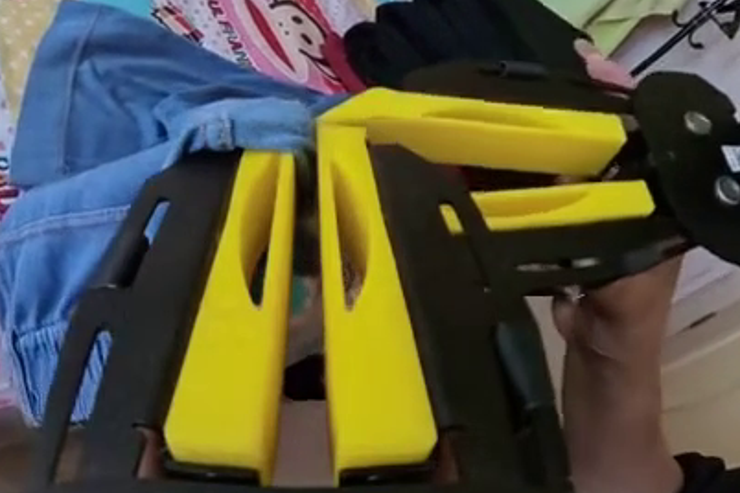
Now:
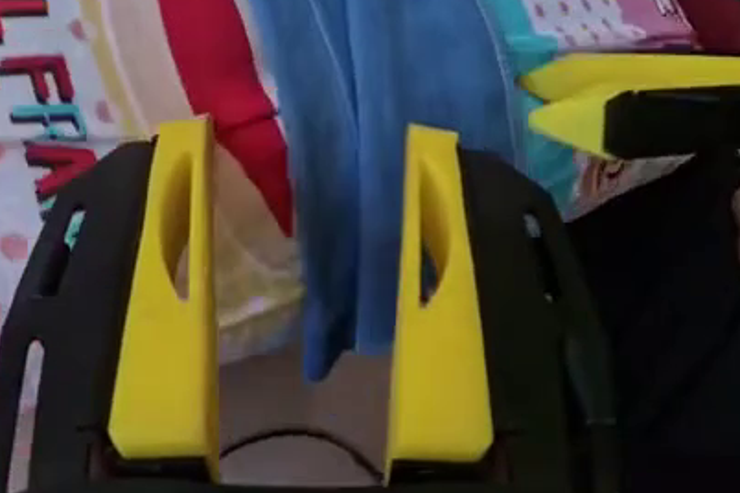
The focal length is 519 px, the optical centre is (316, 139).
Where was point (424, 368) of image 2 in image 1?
moved
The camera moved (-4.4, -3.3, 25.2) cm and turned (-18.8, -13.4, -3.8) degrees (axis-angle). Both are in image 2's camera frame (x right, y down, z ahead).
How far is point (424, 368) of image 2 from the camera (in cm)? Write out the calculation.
In image 1: it moved, so can't triangulate
Estimated depth ≈ 7.1 cm
